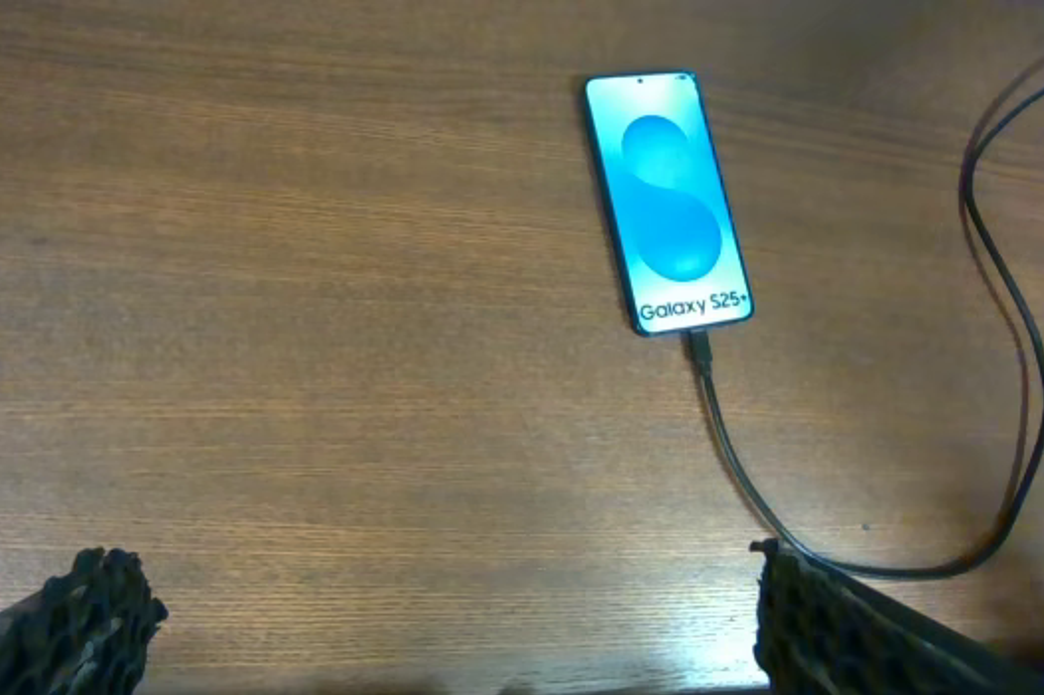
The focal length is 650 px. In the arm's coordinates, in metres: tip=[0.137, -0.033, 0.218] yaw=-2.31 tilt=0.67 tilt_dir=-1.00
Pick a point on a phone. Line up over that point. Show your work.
Phone: at (685, 278)
Where the gripper would land: (363, 512)
Gap right in the image: about 0.177 m
Gap up in the image: about 0.131 m
Image right, in the arm's axes = (cos(yaw), sin(yaw)) = (cos(-2.31), sin(-2.31)) = (-0.674, -0.739)
Image up, in the arm's axes = (-sin(yaw), cos(yaw)) = (0.739, -0.674)
Move = gap right * image right + gap up * image up = 0.177 * (-0.674, -0.739) + 0.131 * (0.739, -0.674) = (-0.022, -0.219) m
New position = tip + move = (0.137, -0.033) + (-0.022, -0.219) = (0.115, -0.252) m
Distance to move = sqrt((-0.022)^2 + (-0.219)^2) = 0.220 m
Lined up before the move (within 0.02 m)? 0.220 >= 0.02, so no
